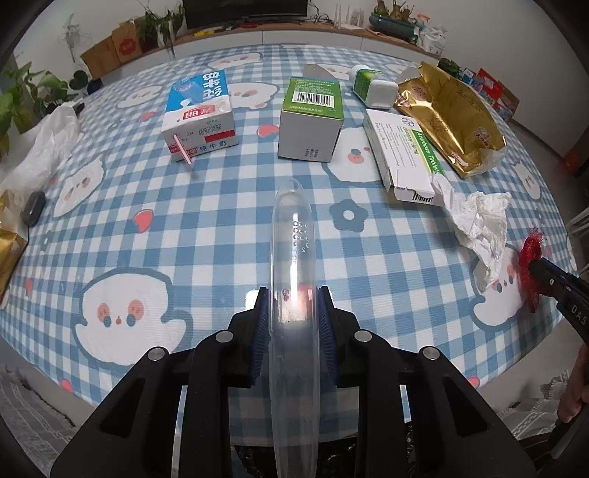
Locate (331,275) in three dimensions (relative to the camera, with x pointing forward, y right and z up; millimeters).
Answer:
(146, 25, -23)

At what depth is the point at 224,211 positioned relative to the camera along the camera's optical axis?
6.49 inches

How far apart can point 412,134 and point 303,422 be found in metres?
0.251

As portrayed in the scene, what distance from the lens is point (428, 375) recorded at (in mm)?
52

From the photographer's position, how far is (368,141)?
0.669 feet

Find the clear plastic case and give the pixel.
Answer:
(293, 257)

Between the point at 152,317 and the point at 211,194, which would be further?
the point at 211,194

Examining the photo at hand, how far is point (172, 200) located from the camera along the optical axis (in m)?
0.169

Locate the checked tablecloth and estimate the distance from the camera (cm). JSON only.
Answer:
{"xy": [206, 235], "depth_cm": 15.6}

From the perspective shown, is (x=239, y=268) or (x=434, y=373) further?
(x=239, y=268)

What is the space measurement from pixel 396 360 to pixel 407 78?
31.9 centimetres

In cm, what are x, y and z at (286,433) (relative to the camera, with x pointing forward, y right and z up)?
(9.6, -0.4, -11.1)

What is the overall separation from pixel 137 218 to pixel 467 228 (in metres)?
0.263

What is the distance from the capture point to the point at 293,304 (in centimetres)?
12.7

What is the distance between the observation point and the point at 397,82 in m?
0.219

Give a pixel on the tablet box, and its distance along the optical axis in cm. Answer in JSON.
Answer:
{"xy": [403, 151], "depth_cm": 16.9}

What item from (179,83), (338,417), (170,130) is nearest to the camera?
(338,417)

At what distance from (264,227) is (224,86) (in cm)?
15.4

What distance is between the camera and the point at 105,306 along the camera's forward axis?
128 millimetres

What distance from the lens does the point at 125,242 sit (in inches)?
5.97
